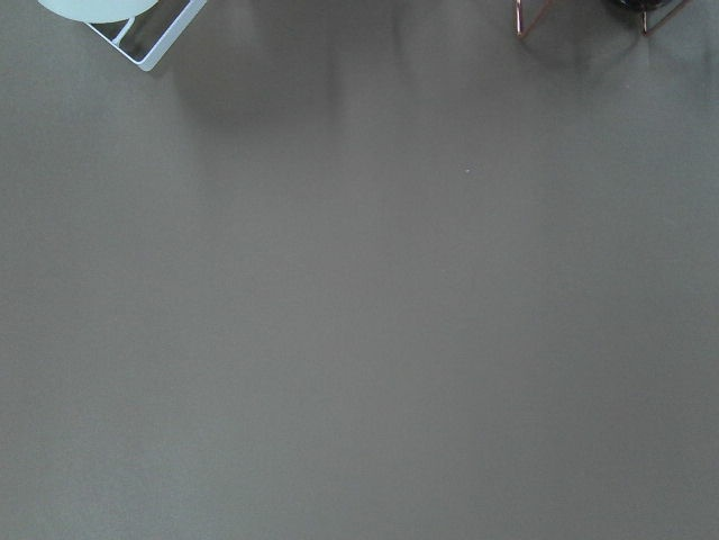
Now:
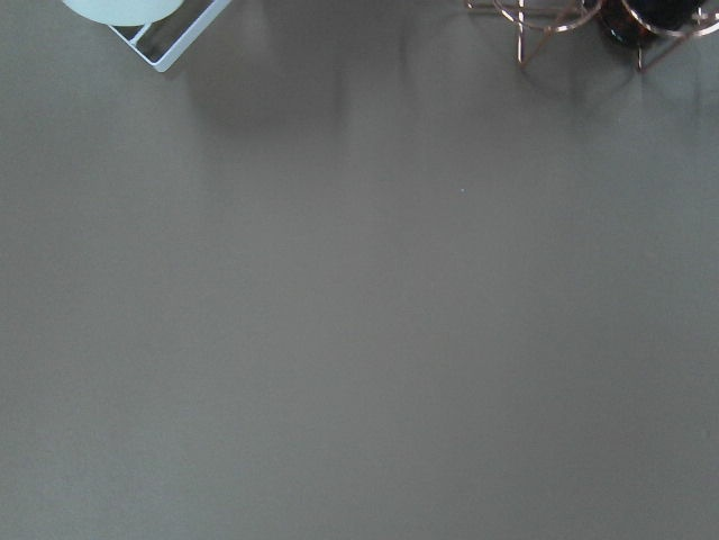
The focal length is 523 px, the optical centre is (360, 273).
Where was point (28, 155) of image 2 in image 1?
[16, 167]
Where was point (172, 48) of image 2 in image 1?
[157, 45]
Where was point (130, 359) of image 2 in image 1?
[137, 370]
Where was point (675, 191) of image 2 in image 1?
[691, 157]
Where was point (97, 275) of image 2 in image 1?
[96, 285]
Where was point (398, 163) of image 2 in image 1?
[399, 148]
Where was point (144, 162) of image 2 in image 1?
[136, 166]
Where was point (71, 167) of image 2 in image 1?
[61, 176]
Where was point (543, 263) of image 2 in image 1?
[557, 242]
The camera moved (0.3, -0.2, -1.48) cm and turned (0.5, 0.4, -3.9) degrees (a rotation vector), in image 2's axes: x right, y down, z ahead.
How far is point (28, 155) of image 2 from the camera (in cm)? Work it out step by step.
Same point in image 1: (16, 167)
Lens distortion: small
Without the rotation = (16, 167) rotated by (-0.5, -0.4, 3.9) degrees = (19, 148)
Disparity in x = 19 - 28 = -9 px, too small to triangulate
Estimated depth ≈ 38.8 cm
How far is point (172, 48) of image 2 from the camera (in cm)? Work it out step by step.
Same point in image 1: (157, 45)
Lens distortion: small
Without the rotation = (157, 45) rotated by (-0.5, -0.4, 3.9) degrees = (169, 36)
Disparity in y = 36 - 48 = -12 px
Pixels from centre = 36 - 273 = -237 px
Depth = (focal length · move down - pixels from centre · move ahead) / disparity = (523 · (-0.2) - (-237) · (-1.48)) / (-12) = (-104.6 - 350.76) / (-12) = -455.36 / (-12) = 37.9 cm
